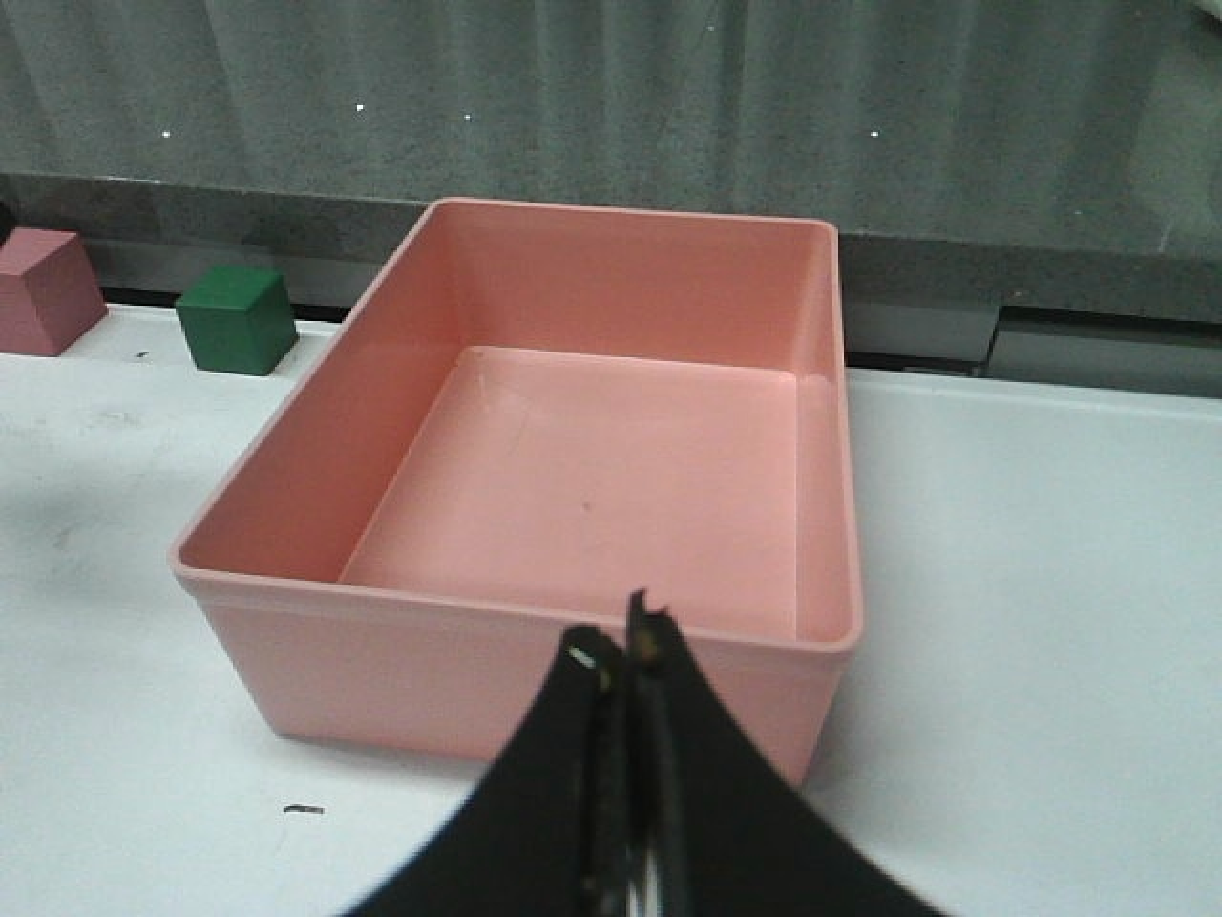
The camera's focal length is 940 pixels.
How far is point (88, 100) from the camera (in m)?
0.723
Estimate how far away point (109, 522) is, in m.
0.496
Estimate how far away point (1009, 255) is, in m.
0.536
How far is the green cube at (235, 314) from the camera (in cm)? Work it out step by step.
Actual size ≈ 7.1 cm
Opposite edges: (222, 266), (251, 373)
Size in pixels = √((251 - 222)² + (373 - 266)²) = 111 px
Depth = focal length · actual size / size in pixels = 940 · 7.1 / 111 = 60.1 cm
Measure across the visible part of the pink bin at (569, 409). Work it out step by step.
Actual size ≈ 23.8 cm
Opposite edges: (235, 466), (852, 503)
Size in pixels = √((852 - 235)² + (503 - 466)²) = 618 px
